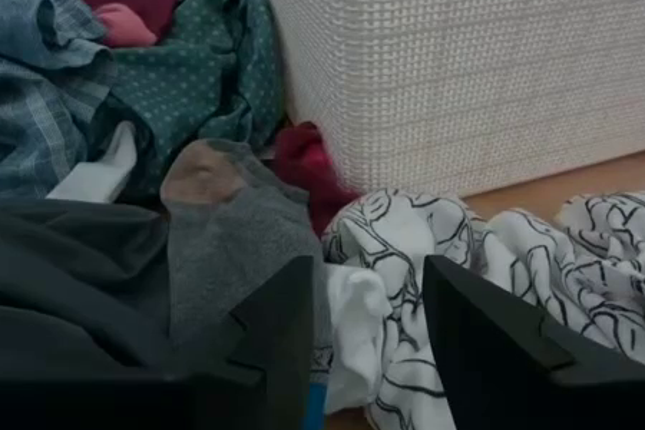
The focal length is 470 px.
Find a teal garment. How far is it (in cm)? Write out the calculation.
Position in the image: (198, 83)
Edges: (116, 82), (279, 61)
Span in pixels = √((279 − 116)² + (82 − 61)²) = 164 px
Physical span ≈ 10.7 cm
Distance from the camera = focal length × physical span / span in pixels = 470 × 10.7 / 164 = 30.7 cm
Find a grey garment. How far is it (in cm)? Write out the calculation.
Position in the image: (240, 224)
Edges: (170, 267), (320, 256)
Span in pixels = √((320 − 170)² + (267 − 256)²) = 150 px
Physical span ≈ 6.6 cm
Distance from the camera = focal length × physical span / span in pixels = 470 × 6.6 / 150 = 20.7 cm
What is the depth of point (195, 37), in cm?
31.6
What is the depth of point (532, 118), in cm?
27.7
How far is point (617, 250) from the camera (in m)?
0.190
